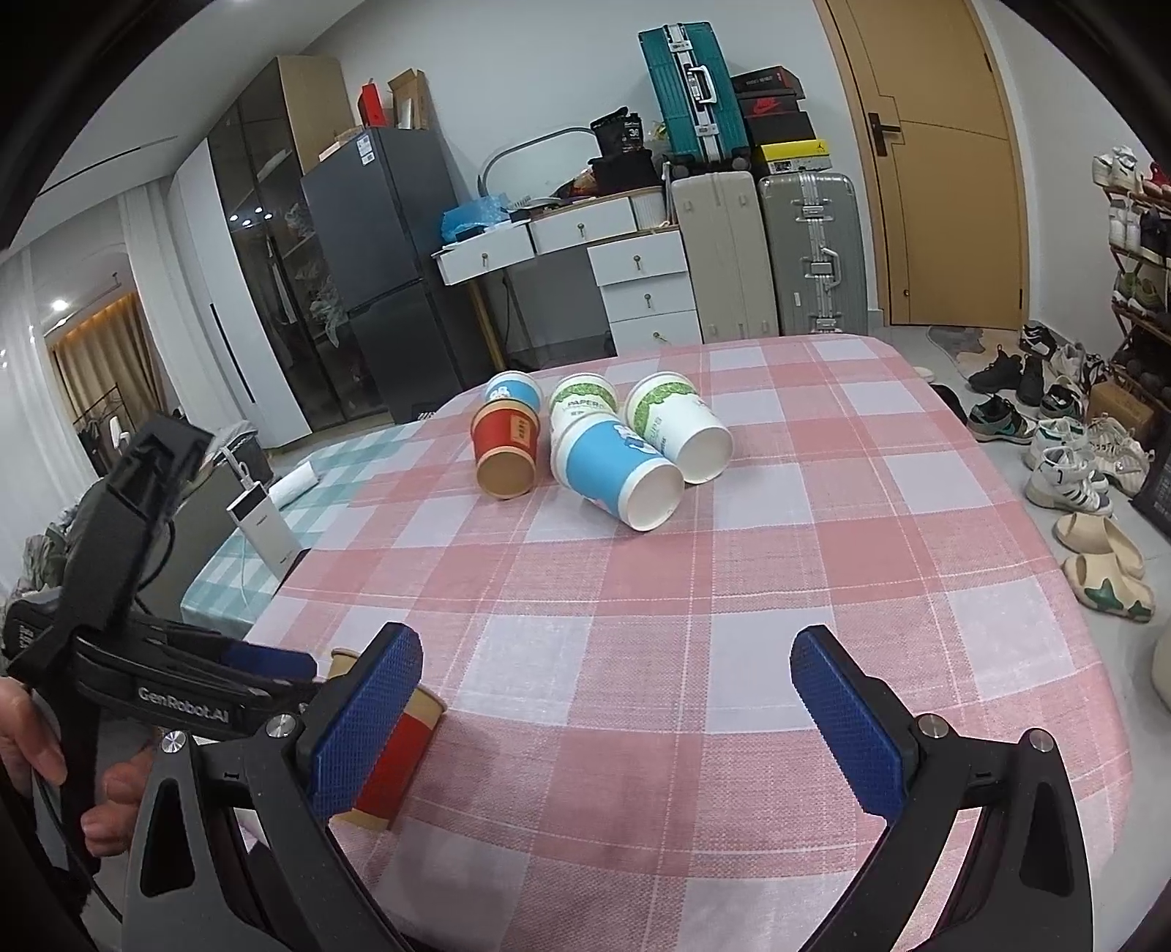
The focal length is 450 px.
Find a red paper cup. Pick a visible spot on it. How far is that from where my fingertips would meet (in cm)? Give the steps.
Where the fingertips would meet: at (608, 630), depth ≈ 12.9 cm
Red paper cup: at (506, 428), depth ≈ 40.2 cm
Ahead = object depth - fingertip depth = 40.2 - 12.9 = 27.3 cm
Right of the fingertips ≈ -9.1 cm
Down from the fingertips ≈ -10.8 cm
Distance = √(ahead² + right² + down²) = √(27.3² + (-9.1)² + (-10.8)²) = 30.7 cm
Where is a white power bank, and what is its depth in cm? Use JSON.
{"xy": [254, 510], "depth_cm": 52.5}
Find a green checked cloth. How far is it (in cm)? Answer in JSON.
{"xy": [233, 586], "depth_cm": 60.8}
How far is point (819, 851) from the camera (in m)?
0.130
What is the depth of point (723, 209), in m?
1.272
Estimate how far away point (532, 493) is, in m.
0.408
